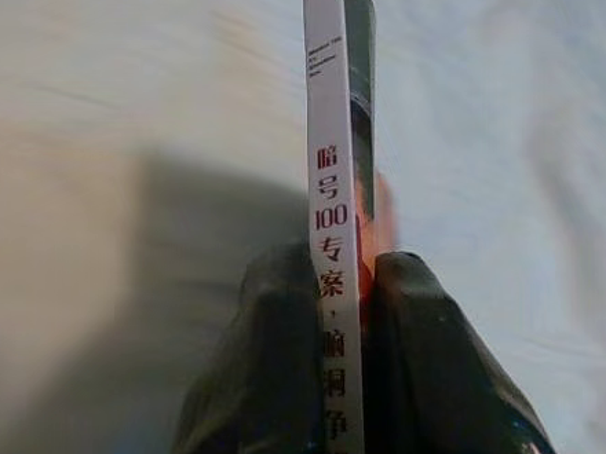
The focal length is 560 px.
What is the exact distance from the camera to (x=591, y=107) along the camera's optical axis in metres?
0.42

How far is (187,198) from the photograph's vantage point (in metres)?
0.18

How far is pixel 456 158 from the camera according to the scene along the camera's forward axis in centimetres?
29.9

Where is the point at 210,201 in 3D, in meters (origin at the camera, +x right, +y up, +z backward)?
(-0.031, 0.008, -0.186)

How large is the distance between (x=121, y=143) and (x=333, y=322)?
12.3 cm

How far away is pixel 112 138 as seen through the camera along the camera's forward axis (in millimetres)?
175

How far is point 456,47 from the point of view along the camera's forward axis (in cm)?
33.9

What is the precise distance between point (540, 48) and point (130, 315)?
14.53 inches

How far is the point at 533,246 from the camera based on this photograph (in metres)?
0.31

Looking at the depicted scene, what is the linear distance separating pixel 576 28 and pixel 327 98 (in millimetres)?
454

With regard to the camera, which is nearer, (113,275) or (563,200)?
(113,275)

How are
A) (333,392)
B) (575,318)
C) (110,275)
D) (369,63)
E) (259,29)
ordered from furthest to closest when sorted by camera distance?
(575,318)
(259,29)
(110,275)
(369,63)
(333,392)

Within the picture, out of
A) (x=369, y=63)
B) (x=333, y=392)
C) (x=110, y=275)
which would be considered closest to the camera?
(x=333, y=392)

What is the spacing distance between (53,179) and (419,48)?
22.4 cm

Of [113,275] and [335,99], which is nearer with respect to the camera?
[335,99]

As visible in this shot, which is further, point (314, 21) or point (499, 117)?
point (499, 117)

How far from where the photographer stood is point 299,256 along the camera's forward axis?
0.08 m

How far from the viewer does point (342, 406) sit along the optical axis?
0.07m

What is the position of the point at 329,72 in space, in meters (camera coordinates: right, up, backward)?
(0.004, 0.025, -0.092)

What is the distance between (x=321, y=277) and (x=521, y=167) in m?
0.28

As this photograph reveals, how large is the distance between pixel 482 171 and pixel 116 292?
0.22 metres

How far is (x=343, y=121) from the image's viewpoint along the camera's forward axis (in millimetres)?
87

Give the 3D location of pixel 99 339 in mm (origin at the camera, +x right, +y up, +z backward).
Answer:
(-55, -30, -151)
